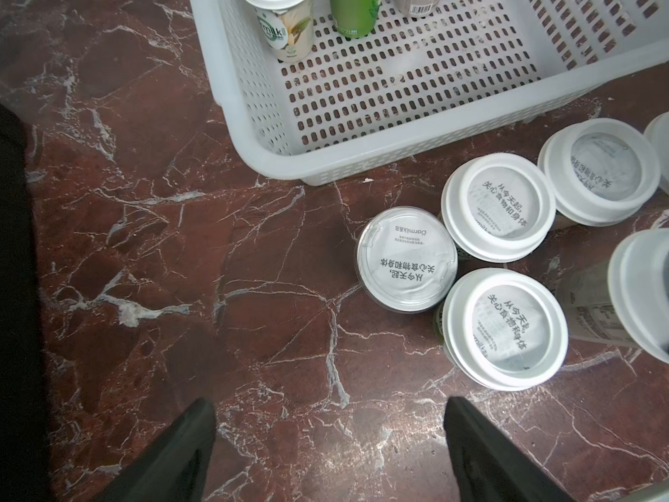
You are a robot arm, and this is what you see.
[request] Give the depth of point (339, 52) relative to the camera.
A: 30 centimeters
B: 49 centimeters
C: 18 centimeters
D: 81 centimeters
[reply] A
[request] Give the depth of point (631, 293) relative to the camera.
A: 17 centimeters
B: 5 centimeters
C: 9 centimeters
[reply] A
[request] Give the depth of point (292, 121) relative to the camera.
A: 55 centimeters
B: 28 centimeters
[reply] B
